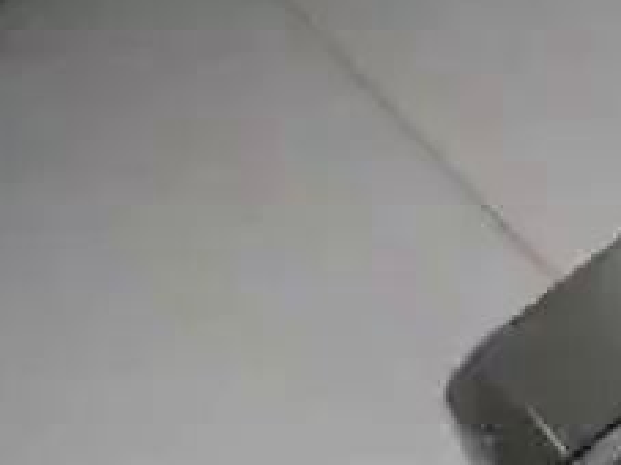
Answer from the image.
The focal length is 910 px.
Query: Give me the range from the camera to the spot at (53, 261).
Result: Judging by eye, the spot at (53, 261) is 2.12 meters from the camera.
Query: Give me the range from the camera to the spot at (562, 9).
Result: Judging by eye, the spot at (562, 9) is 2.12 meters from the camera.
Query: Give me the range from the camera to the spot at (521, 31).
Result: Judging by eye, the spot at (521, 31) is 2.11 meters from the camera.
